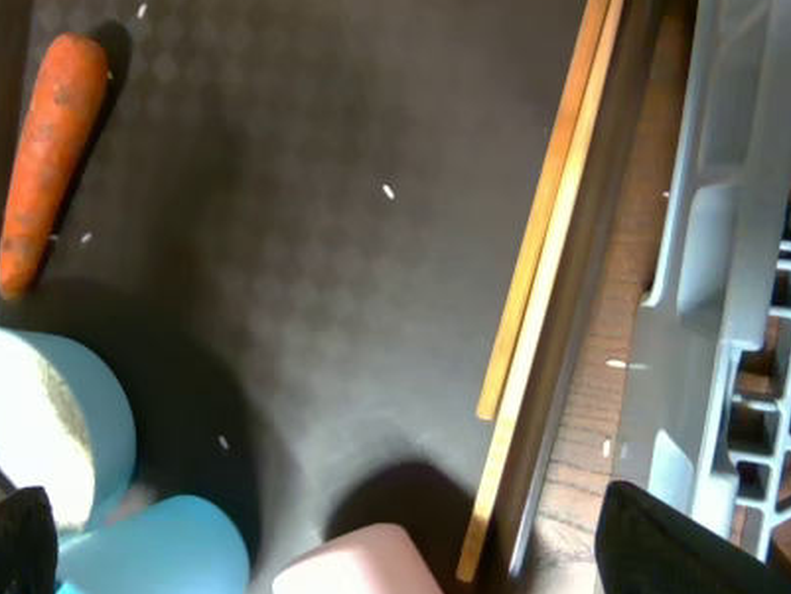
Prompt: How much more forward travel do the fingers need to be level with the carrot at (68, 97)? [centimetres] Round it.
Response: 23

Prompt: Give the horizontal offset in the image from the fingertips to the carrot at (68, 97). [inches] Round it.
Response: 5 left

